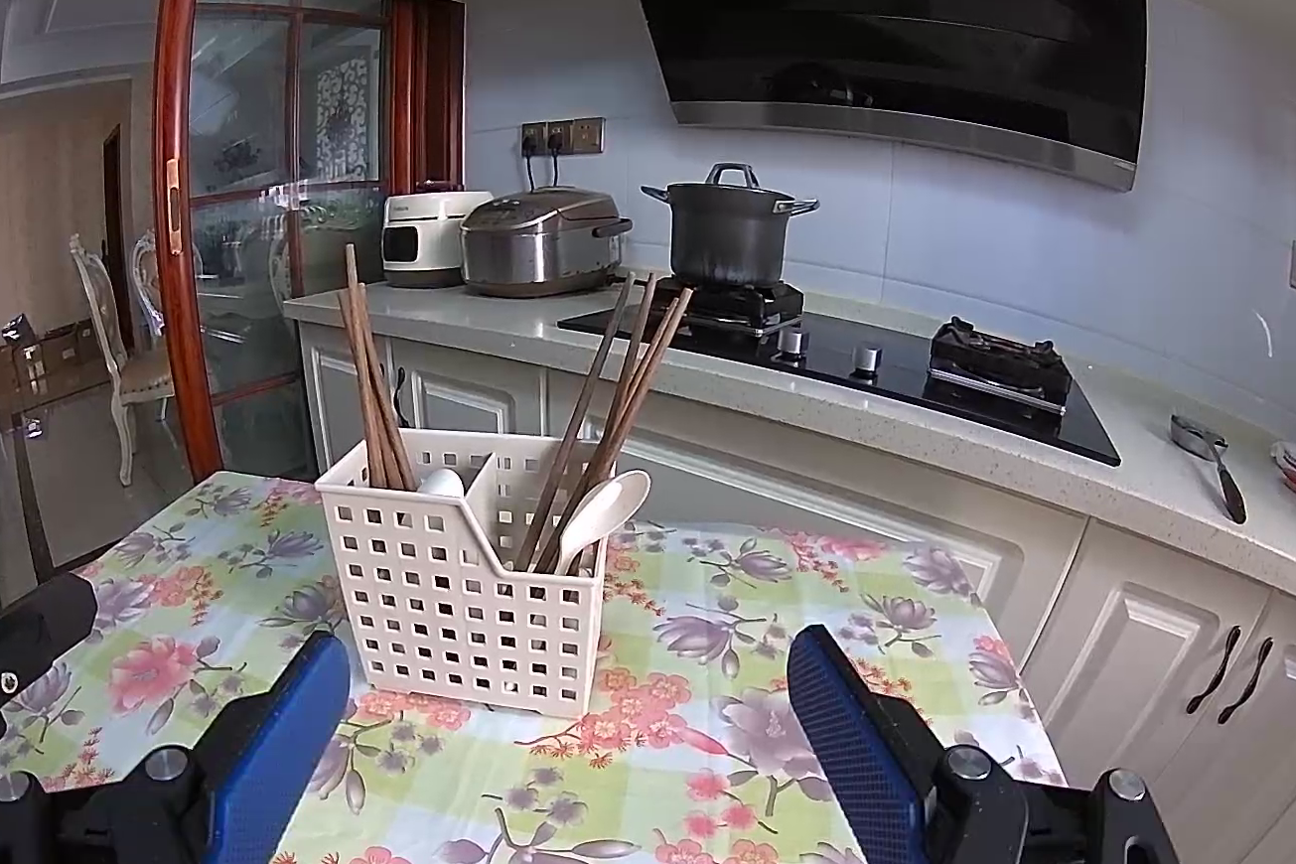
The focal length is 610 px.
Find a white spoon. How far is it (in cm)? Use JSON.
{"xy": [613, 504], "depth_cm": 31.9}
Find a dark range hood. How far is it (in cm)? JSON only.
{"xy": [922, 43], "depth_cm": 67.9}
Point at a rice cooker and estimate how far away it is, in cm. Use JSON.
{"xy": [419, 221], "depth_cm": 125.2}
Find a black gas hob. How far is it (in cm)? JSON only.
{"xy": [833, 348], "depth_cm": 82.2}
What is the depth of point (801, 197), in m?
1.08
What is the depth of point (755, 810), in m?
0.28
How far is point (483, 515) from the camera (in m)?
0.35
